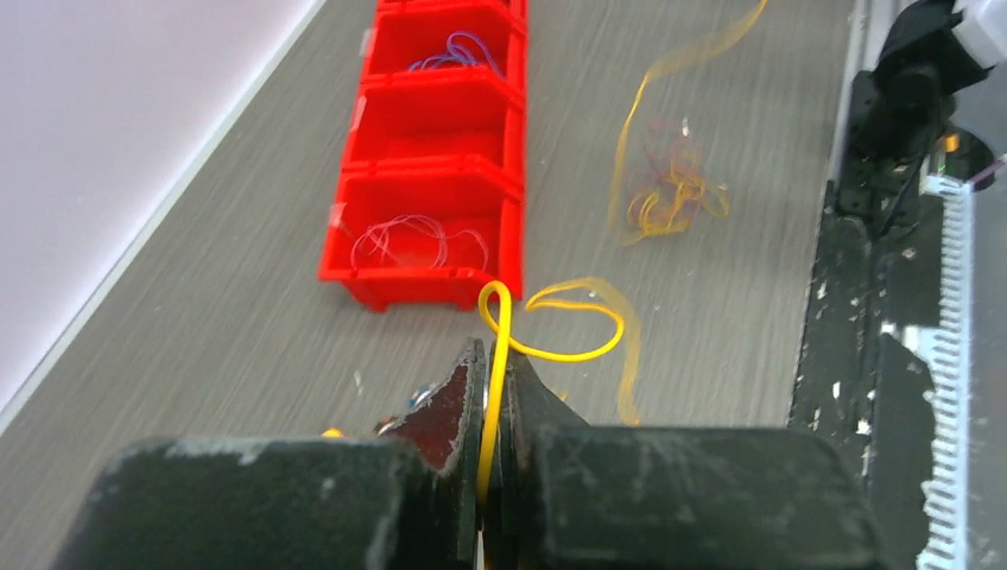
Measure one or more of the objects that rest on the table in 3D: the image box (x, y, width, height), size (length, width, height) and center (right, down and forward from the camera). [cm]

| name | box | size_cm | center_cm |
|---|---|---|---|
| red plastic bin | [319, 160, 205, 151] | [17.6, 12.5, 7.8] | [-7.0, -4.0, 50.4] |

